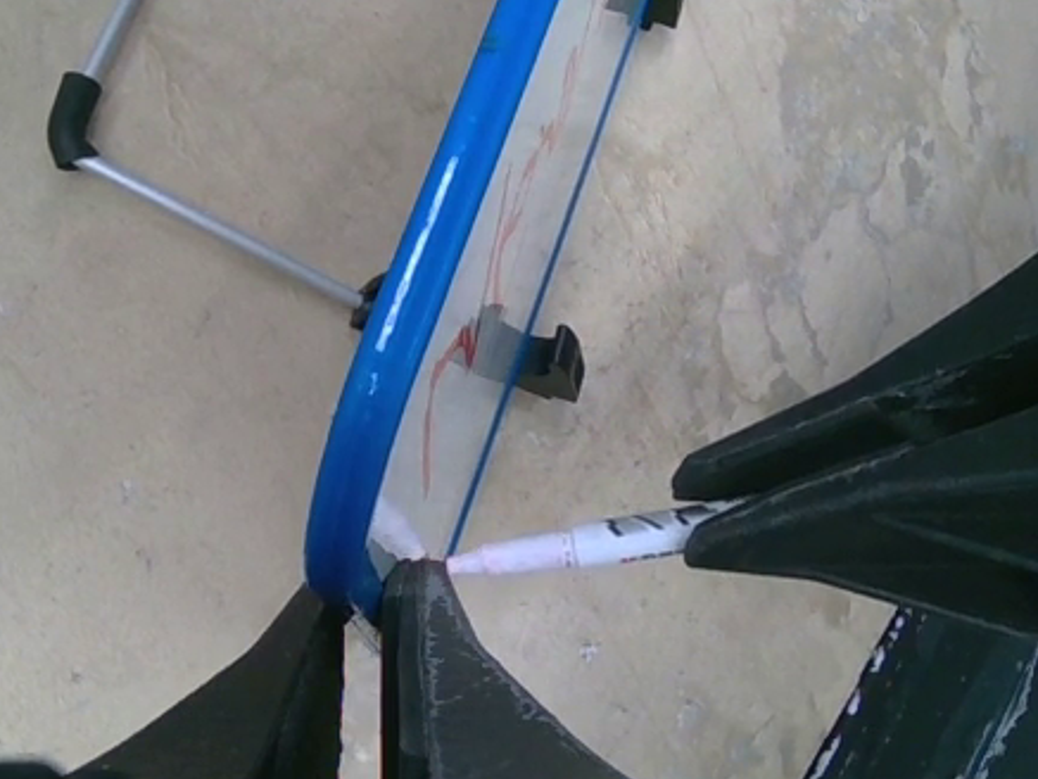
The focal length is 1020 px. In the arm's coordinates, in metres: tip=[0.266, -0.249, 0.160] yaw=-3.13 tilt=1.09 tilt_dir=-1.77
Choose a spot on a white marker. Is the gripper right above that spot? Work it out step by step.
White marker: pixel (625, 537)
Spot straight below the gripper: (206, 600)
Error right in the picture ≈ 0.073 m
Error up in the picture ≈ 0.012 m
Picture right, in the arm's axes = (cos(yaw), sin(yaw)) = (cos(-3.13), sin(-3.13)) = (-1.000, -0.012)
Picture up, in the arm's axes = (-sin(yaw), cos(yaw)) = (0.012, -1.000)
Move = error right × picture right + error up × picture up = 0.073 × (-1.000, -0.012) + 0.012 × (0.012, -1.000) = (-0.073, -0.013) m
Goal = tip + move = (0.266, -0.249) + (-0.073, -0.013) = (0.193, -0.262) m
Length of the move = √((-0.073)² + (-0.013)²) = 0.074 m
Lined up (within 0.02 m)? 0.074 ≥ 0.02, so no
